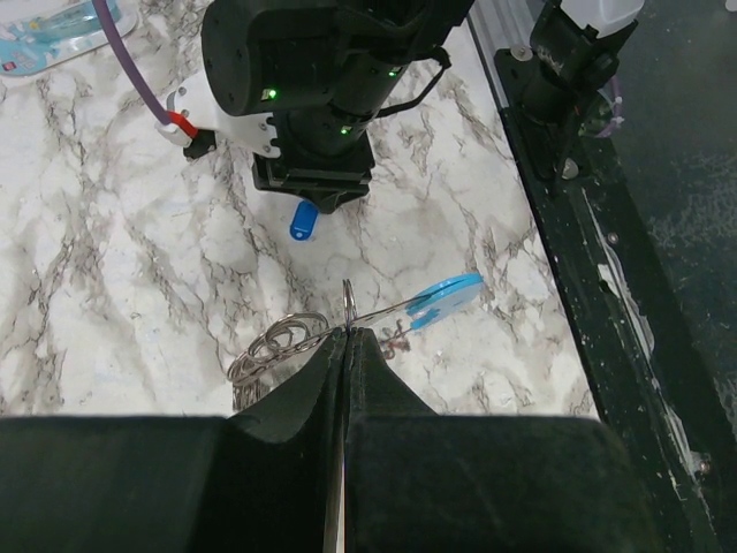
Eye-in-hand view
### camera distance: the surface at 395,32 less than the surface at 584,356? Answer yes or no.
yes

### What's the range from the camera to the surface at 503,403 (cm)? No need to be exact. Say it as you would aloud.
forty-two centimetres

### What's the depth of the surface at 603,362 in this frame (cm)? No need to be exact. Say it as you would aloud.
forty-five centimetres

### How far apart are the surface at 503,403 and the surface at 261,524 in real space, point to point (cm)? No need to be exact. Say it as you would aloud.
forty-one centimetres

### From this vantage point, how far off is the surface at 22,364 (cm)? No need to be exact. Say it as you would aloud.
thirty-eight centimetres

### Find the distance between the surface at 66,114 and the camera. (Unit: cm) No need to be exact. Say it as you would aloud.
forty-eight centimetres

